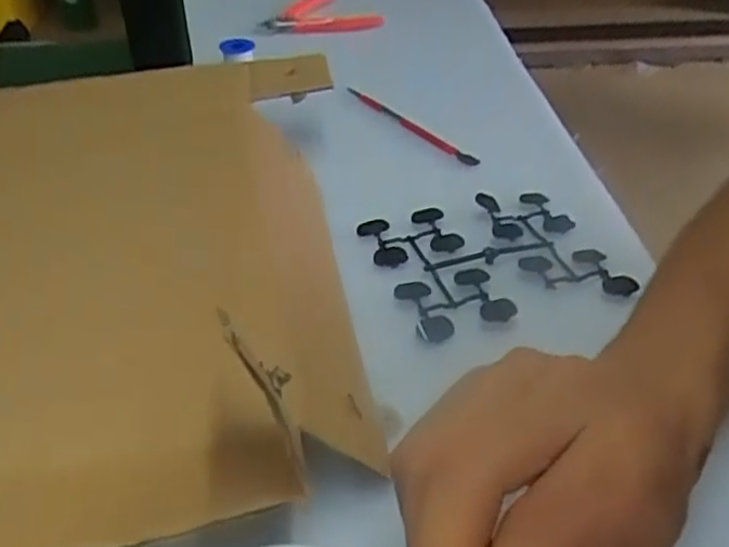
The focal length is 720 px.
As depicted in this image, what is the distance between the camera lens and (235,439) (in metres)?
0.245

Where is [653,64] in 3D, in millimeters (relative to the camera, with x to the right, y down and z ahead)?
(909, -658, 2278)

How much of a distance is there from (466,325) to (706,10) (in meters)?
2.328

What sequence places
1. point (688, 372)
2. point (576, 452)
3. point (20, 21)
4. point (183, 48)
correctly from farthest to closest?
point (20, 21) → point (183, 48) → point (688, 372) → point (576, 452)

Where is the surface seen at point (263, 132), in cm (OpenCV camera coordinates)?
(-6.4, -8.9, 45.2)

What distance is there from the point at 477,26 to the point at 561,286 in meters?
0.567

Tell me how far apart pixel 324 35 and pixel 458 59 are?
0.952 feet

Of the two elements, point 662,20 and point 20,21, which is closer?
point 20,21

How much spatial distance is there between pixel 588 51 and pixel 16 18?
170.0cm

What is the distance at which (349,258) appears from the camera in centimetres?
40.3

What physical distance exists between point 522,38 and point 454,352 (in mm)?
1954

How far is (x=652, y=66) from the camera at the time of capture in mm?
2280

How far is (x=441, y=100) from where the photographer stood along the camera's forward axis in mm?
948

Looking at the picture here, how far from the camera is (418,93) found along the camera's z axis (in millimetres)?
905

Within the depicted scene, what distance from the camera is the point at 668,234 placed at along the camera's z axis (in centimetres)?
232.9

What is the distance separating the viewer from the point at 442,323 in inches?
14.23

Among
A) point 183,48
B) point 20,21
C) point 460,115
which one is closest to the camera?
point 183,48

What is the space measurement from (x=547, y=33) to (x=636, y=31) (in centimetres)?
32.9

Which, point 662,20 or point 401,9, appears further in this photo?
point 662,20

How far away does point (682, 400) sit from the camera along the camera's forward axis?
0.255 meters

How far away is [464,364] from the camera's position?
0.355 metres

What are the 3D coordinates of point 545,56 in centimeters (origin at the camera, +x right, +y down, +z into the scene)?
(54.3, -65.1, 216.3)

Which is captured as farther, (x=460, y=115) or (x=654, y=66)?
(x=654, y=66)
